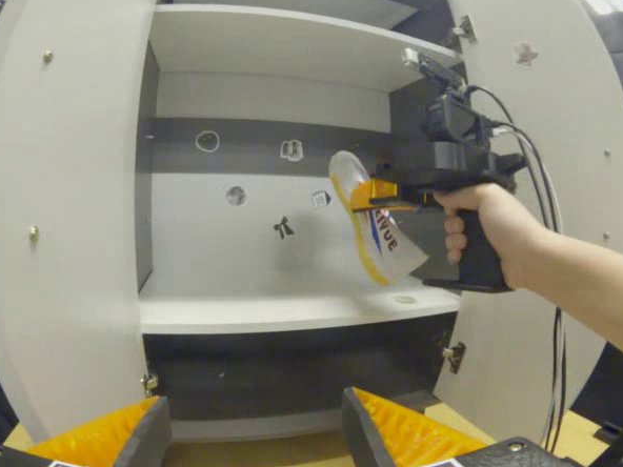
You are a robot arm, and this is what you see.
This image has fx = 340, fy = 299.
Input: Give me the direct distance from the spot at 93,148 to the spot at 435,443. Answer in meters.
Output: 0.276
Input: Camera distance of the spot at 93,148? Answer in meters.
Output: 0.197
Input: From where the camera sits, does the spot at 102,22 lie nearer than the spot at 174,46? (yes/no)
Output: Yes.
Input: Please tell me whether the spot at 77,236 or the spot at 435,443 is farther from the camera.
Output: spot at 77,236
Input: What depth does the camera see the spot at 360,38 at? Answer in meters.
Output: 0.440
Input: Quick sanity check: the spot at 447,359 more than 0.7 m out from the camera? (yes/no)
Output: No.
